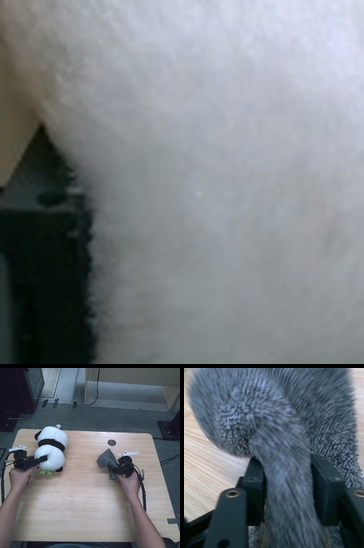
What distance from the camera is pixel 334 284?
78 millimetres

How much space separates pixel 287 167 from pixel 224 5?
1.8 centimetres

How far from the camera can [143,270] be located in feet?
0.266

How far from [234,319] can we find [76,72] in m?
0.030

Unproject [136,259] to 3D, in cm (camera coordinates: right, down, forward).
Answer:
(-0.5, 0.8, 8.1)

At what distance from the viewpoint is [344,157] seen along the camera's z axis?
0.255ft

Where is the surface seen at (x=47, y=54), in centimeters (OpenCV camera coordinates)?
(-1.4, -1.3, 8.1)

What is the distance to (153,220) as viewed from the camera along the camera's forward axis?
80 millimetres

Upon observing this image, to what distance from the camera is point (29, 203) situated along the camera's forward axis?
0.077 m

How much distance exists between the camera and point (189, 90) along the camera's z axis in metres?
0.078

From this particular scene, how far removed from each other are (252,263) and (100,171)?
18 mm

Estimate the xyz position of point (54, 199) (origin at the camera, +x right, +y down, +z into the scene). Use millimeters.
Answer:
(-13, 2, 80)

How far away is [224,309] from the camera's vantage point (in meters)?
0.080

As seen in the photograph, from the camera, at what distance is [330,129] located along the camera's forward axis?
0.078 metres

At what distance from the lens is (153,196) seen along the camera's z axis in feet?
0.262
